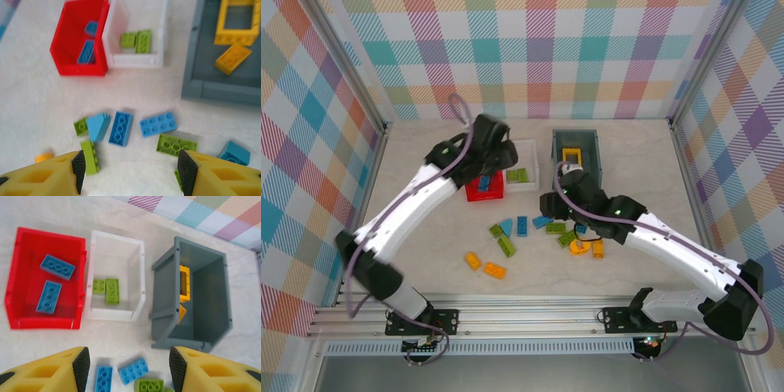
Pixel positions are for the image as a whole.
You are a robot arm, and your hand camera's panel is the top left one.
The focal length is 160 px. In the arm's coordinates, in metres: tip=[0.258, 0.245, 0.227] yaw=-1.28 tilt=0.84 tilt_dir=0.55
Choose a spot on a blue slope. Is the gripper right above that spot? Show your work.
Blue slope: pixel (97, 126)
Going straight down, the gripper lands at: (163, 156)
Error right in the image ≈ -0.121 m
Error up in the image ≈ 0.057 m
Image right, in the arm's axes = (cos(yaw), sin(yaw)) = (cos(-1.28), sin(-1.28)) = (0.287, -0.958)
Image up, in the arm's axes = (-sin(yaw), cos(yaw)) = (0.958, 0.287)
Move = error right * image right + error up * image up = -0.121 * (0.287, -0.958) + 0.057 * (0.958, 0.287) = (0.020, 0.132) m
New position = tip + move = (0.258, 0.245) + (0.020, 0.132) = (0.278, 0.377) m
Distance to move = sqrt(0.020^2 + 0.132^2) = 0.134 m
Lined up (within 0.02 m)? 0.134 >= 0.02, so no
